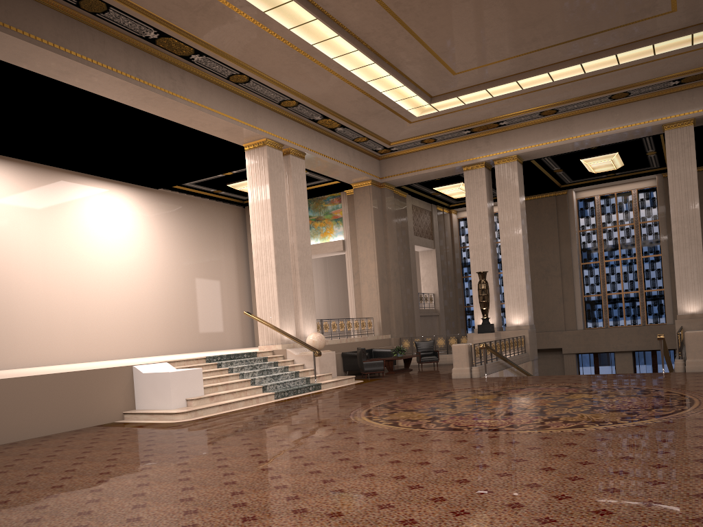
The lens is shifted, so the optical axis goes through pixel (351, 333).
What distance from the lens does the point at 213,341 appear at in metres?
21.4

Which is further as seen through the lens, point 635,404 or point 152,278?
point 152,278

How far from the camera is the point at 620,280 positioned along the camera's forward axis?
24.1 meters

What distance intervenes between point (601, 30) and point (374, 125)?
6.70 metres

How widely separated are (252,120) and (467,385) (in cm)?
827

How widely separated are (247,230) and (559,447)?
61.9 feet

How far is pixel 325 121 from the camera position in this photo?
17.0m

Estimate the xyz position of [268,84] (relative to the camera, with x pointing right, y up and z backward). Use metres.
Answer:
(-1.95, 5.84, -14.23)

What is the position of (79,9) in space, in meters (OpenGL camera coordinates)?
(-4.72, 5.63, -10.52)

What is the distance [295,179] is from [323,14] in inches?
210

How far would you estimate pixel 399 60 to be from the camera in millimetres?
13934

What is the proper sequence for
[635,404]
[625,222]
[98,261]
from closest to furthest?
1. [635,404]
2. [98,261]
3. [625,222]

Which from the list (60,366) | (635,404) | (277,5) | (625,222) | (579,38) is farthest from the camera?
(625,222)

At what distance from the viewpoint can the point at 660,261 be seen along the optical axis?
23380 millimetres

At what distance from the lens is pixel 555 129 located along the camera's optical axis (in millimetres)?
17931

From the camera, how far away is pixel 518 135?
18.5 m

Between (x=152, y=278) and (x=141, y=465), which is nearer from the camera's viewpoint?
(x=141, y=465)

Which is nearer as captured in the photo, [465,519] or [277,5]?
[465,519]

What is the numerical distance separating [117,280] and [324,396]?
9042mm

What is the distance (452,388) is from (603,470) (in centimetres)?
716

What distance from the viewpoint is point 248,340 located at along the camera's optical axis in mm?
23121

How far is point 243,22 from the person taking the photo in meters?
11.5

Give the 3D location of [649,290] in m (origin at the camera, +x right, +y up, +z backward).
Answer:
(11.63, 1.65, -23.58)
